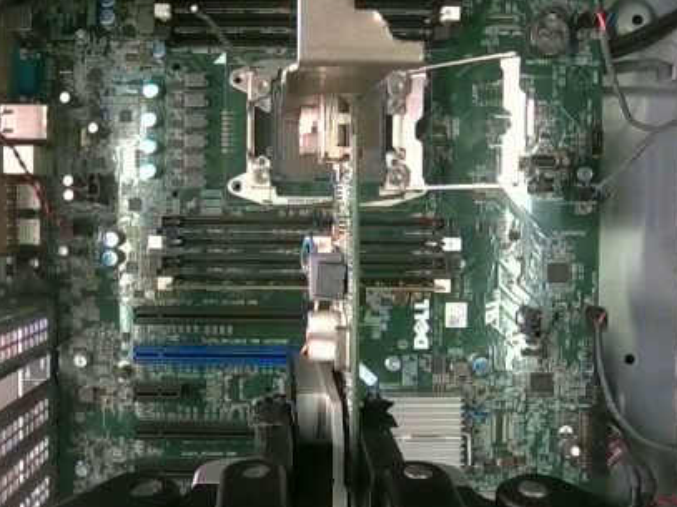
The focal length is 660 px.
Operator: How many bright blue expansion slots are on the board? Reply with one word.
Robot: One
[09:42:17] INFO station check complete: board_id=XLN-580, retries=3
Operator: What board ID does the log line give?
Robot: XLN-580
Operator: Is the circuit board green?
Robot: Yes, it's green.
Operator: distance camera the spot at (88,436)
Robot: approximately 341 mm
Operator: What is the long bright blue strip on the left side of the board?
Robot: An expansion slot
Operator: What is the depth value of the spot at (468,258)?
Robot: approximately 347 mm
